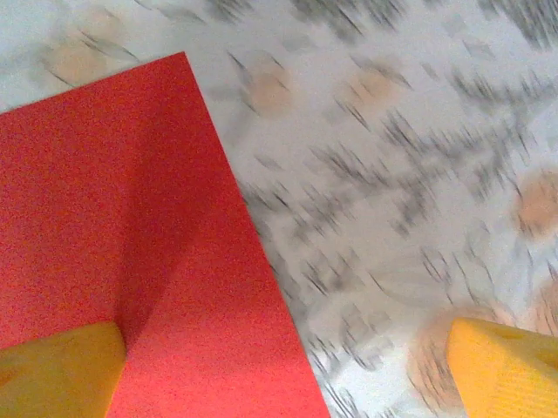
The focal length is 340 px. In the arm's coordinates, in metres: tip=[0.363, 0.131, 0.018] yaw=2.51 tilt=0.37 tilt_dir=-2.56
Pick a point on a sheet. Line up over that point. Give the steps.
Sheet: pixel (386, 126)
Where the gripper would land: (282, 328)
Gap right in the image ≈ 0.031 m
Gap up in the image ≈ 0.057 m
Image right, in the arm's axes = (cos(yaw), sin(yaw)) = (cos(2.51), sin(2.51)) = (-0.807, 0.590)
Image up, in the arm's axes = (-sin(yaw), cos(yaw)) = (-0.590, -0.807)
Move = gap right · image right + gap up · image up = 0.031 · (-0.807, 0.590) + 0.057 · (-0.590, -0.807) = (-0.059, -0.028) m
Goal = tip + move = (0.363, 0.131) + (-0.059, -0.028) = (0.304, 0.103) m
Length of the move = √((-0.059)² + (-0.028)²) = 0.065 m
Already lined up (within 0.02 m)? 0.065 ≥ 0.02, so no
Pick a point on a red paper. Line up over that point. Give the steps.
Red paper: pixel (126, 226)
Where the gripper would land: (282, 328)
Gap right in the image ≈ -0.042 m
Gap up in the image ≈ 0.031 m
Image right, in the arm's axes = (cos(yaw), sin(yaw)) = (cos(2.51), sin(2.51)) = (-0.807, 0.590)
Image up, in the arm's axes = (-sin(yaw), cos(yaw)) = (-0.590, -0.807)
Move = gap right · image right + gap up · image up = -0.042 · (-0.807, 0.590) + 0.031 · (-0.590, -0.807) = (0.016, -0.050) m
Goal = tip + move = (0.363, 0.131) + (0.016, -0.050) = (0.379, 0.081) m
Length of the move = √(0.016² + (-0.050)²) = 0.052 m
Already lined up (within 0.02 m)? 0.052 ≥ 0.02, so no
